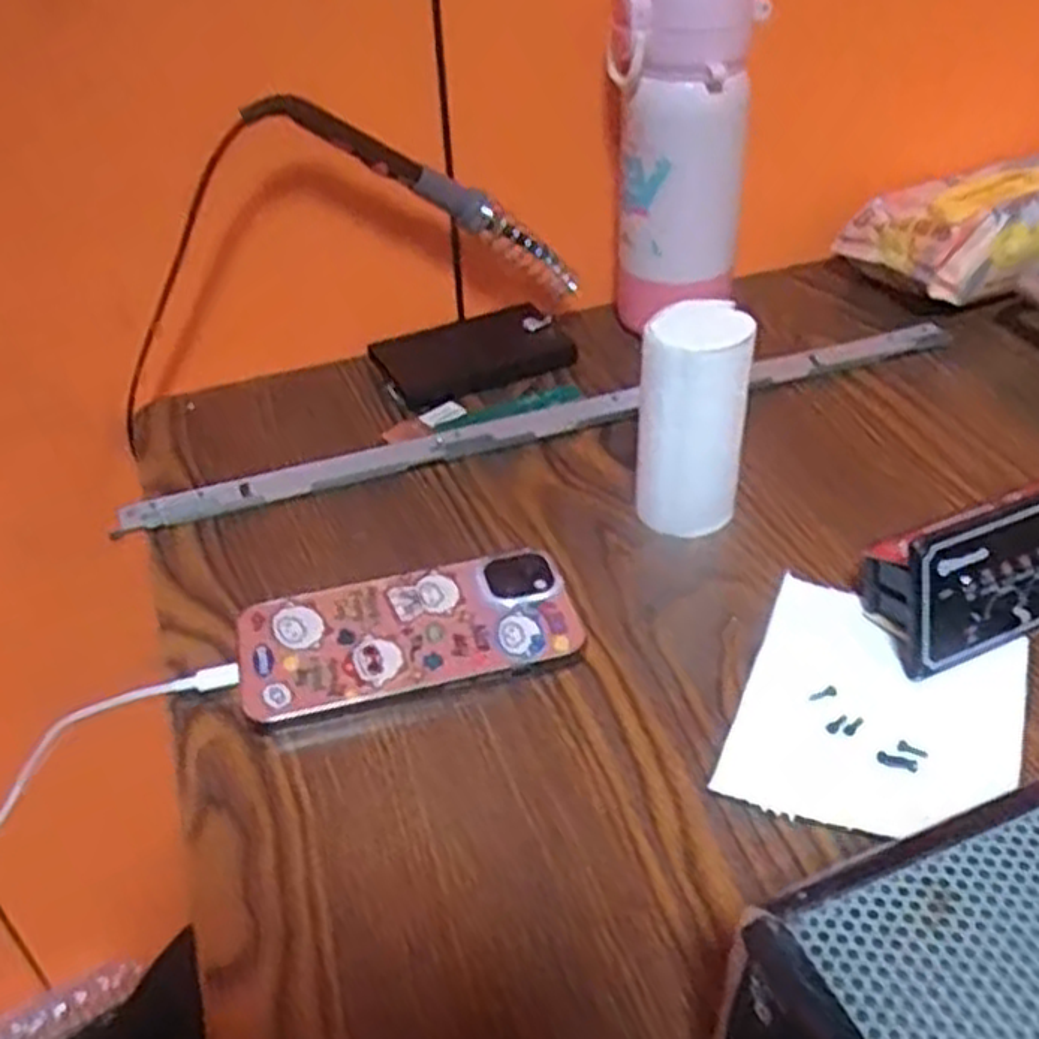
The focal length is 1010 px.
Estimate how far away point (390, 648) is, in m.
0.426
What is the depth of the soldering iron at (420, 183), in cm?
51.5
